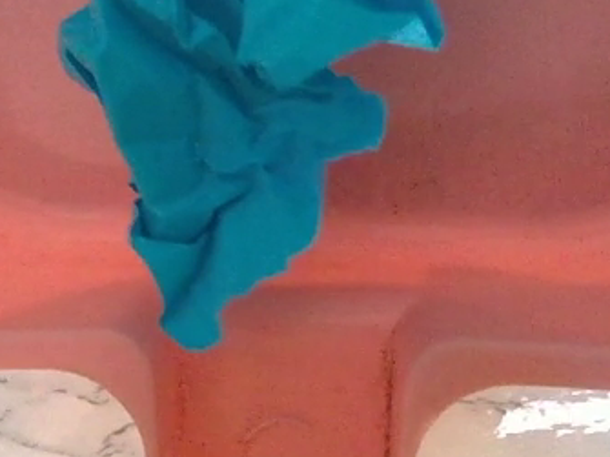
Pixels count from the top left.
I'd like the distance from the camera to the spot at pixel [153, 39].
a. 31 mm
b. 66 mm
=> b
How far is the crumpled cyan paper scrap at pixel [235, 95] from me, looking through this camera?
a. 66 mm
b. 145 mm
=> a
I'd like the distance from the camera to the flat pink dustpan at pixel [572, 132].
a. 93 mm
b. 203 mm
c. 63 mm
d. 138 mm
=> a
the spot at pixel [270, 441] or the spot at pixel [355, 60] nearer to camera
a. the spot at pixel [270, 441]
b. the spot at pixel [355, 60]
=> a
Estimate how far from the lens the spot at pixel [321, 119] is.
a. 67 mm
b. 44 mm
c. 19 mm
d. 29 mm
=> a
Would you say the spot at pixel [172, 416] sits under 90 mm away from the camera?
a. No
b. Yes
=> b
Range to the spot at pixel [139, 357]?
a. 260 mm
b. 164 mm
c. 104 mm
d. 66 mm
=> d
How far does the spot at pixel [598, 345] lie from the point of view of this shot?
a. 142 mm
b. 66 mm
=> b
